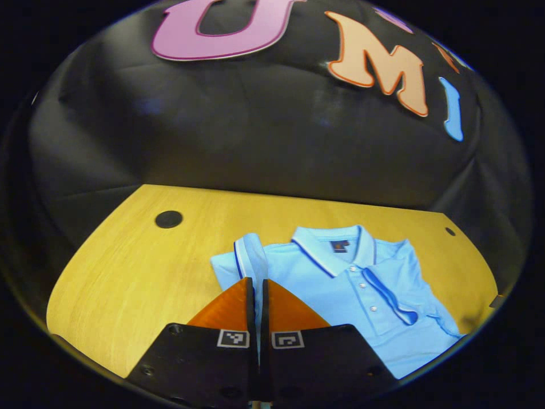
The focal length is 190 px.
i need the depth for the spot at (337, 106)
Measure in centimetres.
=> The spot at (337, 106) sits about 30.6 cm away.
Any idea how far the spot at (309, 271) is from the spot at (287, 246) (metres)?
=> 0.059 m or so.
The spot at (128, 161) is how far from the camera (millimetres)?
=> Somewhere near 326 mm.
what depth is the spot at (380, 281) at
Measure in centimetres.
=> About 22.1 cm from the camera.
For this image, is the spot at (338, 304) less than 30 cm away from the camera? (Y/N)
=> Y
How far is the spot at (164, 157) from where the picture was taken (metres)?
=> Somewhere near 0.340 m.
